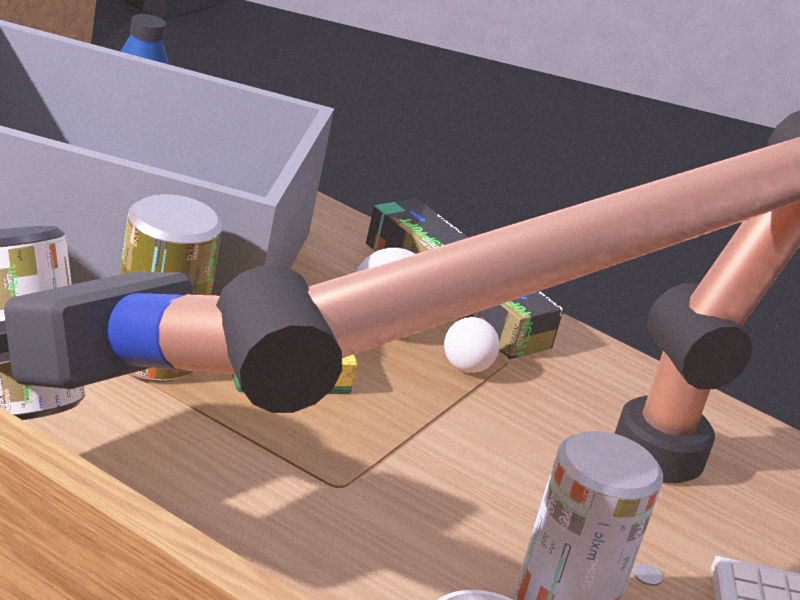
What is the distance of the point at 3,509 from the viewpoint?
26.96 inches

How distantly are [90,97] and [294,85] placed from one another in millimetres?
2462

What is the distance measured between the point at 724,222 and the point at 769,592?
0.250m

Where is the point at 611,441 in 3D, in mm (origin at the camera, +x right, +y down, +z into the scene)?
(131, 87, 1010)

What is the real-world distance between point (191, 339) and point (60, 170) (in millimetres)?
385

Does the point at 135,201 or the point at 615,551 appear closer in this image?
the point at 615,551

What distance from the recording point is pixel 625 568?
3.296 ft

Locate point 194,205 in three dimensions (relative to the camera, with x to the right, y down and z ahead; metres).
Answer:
(-0.146, -0.067, 1.160)

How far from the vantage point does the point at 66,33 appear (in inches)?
143.72

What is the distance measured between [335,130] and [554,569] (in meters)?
2.718

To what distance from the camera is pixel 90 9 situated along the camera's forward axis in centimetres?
368.4

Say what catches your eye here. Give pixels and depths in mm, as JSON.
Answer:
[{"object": "ball", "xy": [471, 345], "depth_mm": 1251}, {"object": "can", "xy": [590, 519], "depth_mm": 977}]

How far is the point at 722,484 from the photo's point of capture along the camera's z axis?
3.999 ft

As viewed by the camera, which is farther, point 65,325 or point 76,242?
point 76,242

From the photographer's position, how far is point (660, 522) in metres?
1.160

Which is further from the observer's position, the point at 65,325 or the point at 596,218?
the point at 596,218

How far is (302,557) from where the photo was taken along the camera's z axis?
41.19 inches

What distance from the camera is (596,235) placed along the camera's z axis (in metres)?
0.968
